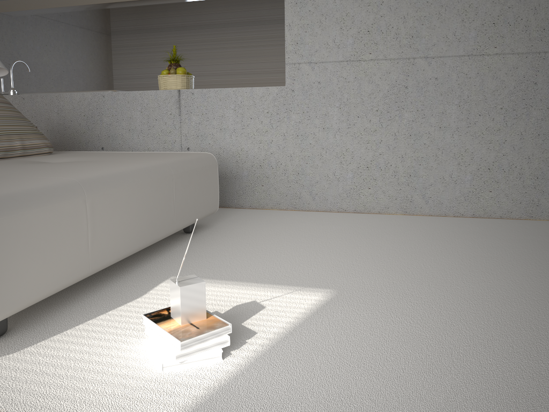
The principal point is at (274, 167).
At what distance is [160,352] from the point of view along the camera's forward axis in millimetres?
1486

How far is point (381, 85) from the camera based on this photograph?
11.8ft

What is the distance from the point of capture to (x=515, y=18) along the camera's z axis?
10.9ft

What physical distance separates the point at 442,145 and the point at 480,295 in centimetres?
174

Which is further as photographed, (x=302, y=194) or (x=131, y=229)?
(x=302, y=194)

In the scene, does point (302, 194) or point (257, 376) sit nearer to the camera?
point (257, 376)

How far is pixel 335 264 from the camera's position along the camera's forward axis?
8.07 feet

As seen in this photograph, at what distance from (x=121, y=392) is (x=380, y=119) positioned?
281 centimetres

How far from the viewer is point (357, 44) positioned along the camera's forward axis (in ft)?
11.9

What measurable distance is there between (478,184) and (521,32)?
111 cm

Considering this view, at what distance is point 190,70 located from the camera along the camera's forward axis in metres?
8.41

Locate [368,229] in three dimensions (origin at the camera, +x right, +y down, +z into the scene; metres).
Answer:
(0.63, 0.41, 3.21)

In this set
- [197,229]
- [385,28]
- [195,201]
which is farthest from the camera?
[385,28]

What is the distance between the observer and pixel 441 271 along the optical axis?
7.63ft

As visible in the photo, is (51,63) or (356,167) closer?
(356,167)

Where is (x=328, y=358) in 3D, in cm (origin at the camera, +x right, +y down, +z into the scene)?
(17, 60, 150)

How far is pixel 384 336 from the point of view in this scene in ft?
5.39

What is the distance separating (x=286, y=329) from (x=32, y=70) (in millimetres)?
6643

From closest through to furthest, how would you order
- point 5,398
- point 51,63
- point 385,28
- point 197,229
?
point 5,398 < point 197,229 < point 385,28 < point 51,63

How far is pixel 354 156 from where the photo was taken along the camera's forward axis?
3.73 metres

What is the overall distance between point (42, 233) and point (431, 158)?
2.75m

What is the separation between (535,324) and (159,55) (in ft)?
25.9

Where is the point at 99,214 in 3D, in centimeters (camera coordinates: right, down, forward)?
(-76, 20, 207)
